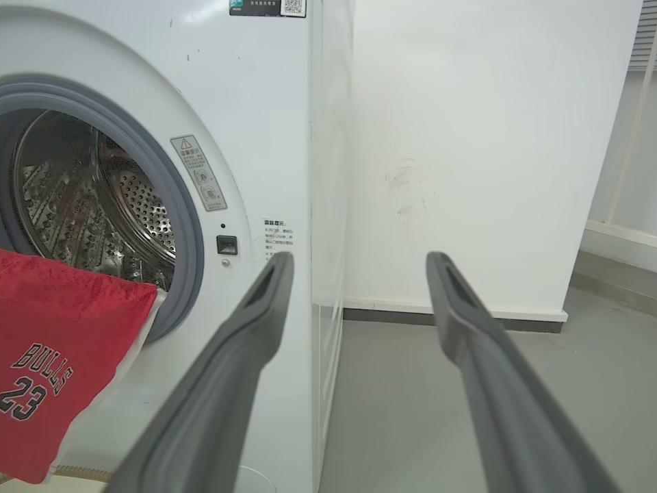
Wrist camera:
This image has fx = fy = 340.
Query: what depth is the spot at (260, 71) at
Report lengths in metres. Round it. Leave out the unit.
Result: 0.31
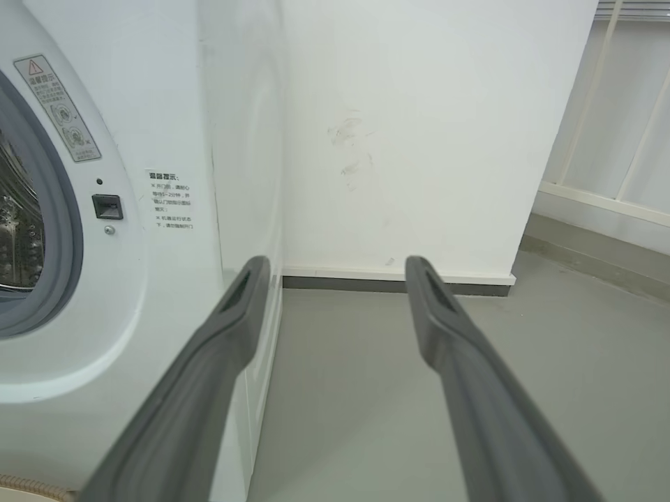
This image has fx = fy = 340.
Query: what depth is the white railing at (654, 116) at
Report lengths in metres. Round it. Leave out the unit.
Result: 1.16
